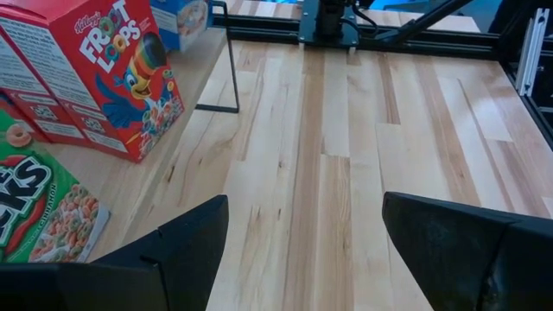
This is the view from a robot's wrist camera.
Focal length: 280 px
Query: How far must I translate sideways so my jaws align with the red box at pixel (x=87, y=41)?
Result: 12.0 centimeters left
Query: How far does the arm still need to advance before the fingertips are even with the thin black shelf leg at pixel (x=206, y=108)?
Result: Approx. 39.4 centimeters
Query: Can you tell how far the red box at pixel (x=87, y=41) is from the camera?
Result: Approx. 15.8 centimeters
Query: Find how much the red box at pixel (x=87, y=41) is above or below the end effector axis, per the wrist camera.
Result: 6.4 centimeters up
Query: Which way should I jog the tool to line it up with the thin black shelf leg at pixel (x=206, y=108), left or right?
Result: Left
